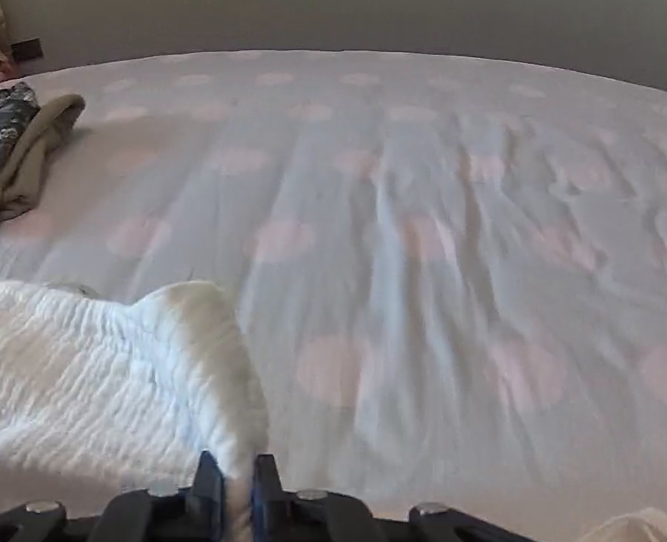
- Which of the two, pixel (508, 165) or pixel (323, 48), is further from the camera?
= pixel (323, 48)
- Distance of pixel (462, 83) from the lens (inches)? Digits only.
= 37.5
- Estimate how far from the lens pixel (355, 121) is. (Unit: inches) Digits only.
= 31.7
- Does the camera see pixel (575, 355) from a shorter distance than pixel (594, 184)? Yes or no?
= yes
- So how far away from us is pixel (204, 99) in this picture (inches)? Digits only.
= 35.2
- If I drew a straight line from pixel (594, 184) to pixel (462, 83), how long would it be (inches)? Digits only.
= 14.7
